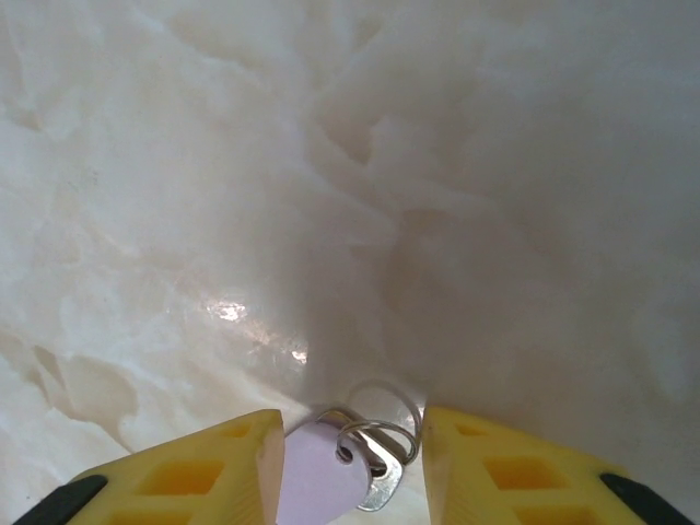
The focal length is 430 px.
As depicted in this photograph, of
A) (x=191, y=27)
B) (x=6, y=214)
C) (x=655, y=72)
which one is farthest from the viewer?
(x=6, y=214)

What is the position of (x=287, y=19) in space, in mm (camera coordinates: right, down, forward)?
(-12, -47, 80)

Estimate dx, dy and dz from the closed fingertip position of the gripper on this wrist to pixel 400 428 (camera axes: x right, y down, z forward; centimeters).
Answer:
(1.1, 0.0, 0.2)

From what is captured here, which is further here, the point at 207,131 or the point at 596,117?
the point at 207,131

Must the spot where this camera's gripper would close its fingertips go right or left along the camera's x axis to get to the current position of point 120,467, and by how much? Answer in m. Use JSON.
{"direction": "left", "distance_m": 0.037}

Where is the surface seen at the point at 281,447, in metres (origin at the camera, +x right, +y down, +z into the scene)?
(-0.015, 0.039, 0.092)

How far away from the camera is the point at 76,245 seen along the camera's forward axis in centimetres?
11.3

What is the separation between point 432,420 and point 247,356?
47 mm

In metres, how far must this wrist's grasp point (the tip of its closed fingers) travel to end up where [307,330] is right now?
0.02

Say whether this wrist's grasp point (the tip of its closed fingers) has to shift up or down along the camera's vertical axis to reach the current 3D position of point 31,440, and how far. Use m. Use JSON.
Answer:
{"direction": "down", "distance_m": 0.023}

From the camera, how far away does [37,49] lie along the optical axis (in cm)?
10.1

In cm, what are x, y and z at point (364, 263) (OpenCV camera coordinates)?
(0.3, -0.1, 8.8)

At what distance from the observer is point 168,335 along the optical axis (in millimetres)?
111

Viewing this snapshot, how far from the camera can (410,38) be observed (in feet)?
0.24

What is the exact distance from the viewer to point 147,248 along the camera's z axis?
10.6cm

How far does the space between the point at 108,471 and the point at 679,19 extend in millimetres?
109

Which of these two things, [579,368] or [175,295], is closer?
[579,368]

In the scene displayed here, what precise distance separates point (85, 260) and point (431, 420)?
9.7 cm

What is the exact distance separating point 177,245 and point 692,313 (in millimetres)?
104

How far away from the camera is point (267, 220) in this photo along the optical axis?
0.09m

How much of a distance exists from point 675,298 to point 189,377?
10.7cm

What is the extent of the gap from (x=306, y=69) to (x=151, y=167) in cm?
4.4

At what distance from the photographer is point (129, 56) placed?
93 millimetres

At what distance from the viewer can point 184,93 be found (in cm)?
9.1

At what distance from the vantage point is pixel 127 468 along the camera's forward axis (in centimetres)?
6.6

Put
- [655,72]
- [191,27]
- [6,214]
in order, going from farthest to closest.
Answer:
[6,214] → [191,27] → [655,72]

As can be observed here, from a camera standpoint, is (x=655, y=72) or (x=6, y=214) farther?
(x=6, y=214)
